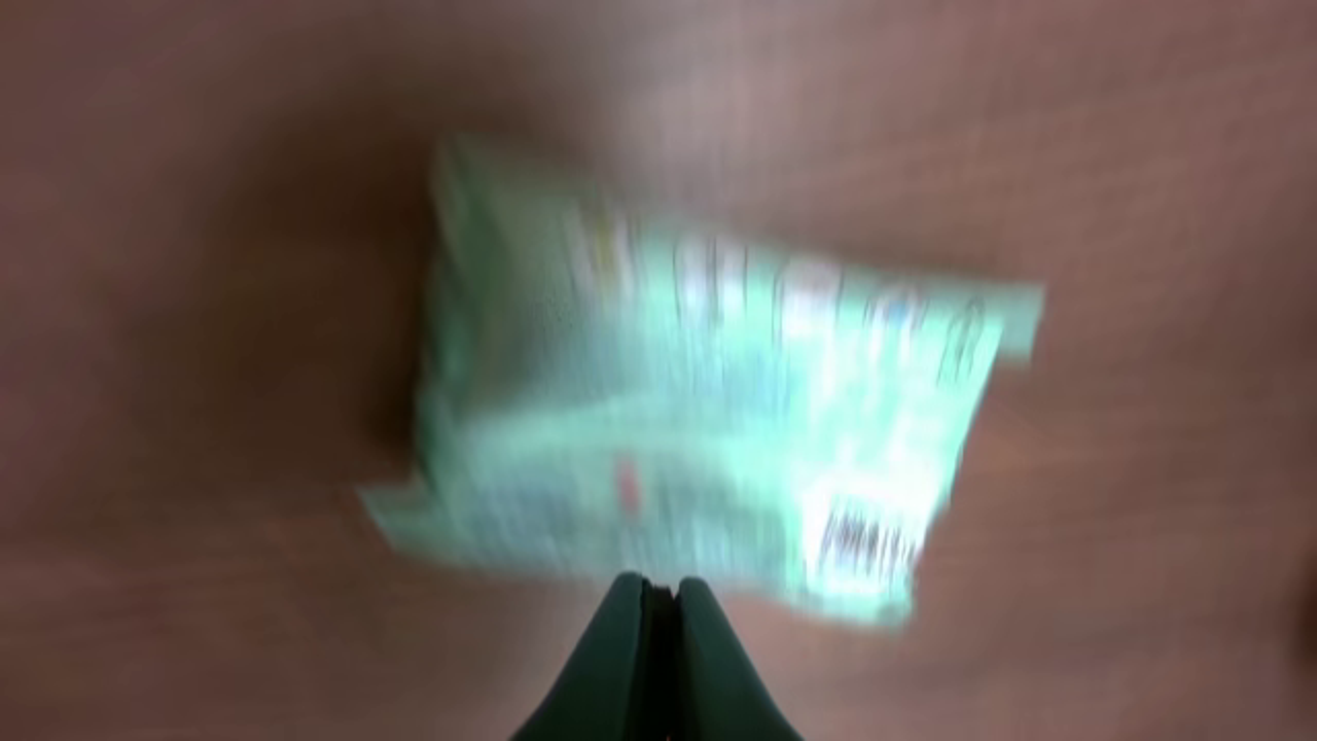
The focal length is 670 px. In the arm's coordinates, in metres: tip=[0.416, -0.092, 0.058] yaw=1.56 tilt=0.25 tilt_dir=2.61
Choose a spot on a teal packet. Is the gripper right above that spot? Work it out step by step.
Teal packet: pixel (702, 390)
Spot straight below the gripper: (627, 481)
Gap right in the image ~ 0.016 m
Gap up in the image ~ 0.020 m
Image right, in the arm's axes = (cos(yaw), sin(yaw)) = (cos(1.56), sin(1.56)) = (0.011, 1.000)
Image up, in the arm's axes = (-sin(yaw), cos(yaw)) = (-1.000, 0.011)
Move = gap right * image right + gap up * image up = 0.016 * (0.011, 1.000) + 0.020 * (-1.000, 0.011) = (-0.020, 0.016) m
New position = tip + move = (0.416, -0.092) + (-0.020, 0.016) = (0.396, -0.076) m
Distance to move = sqrt((-0.020)**2 + 0.016**2) = 0.026 m
Lined up (within 0.02 m)? 0.026 >= 0.02, so no
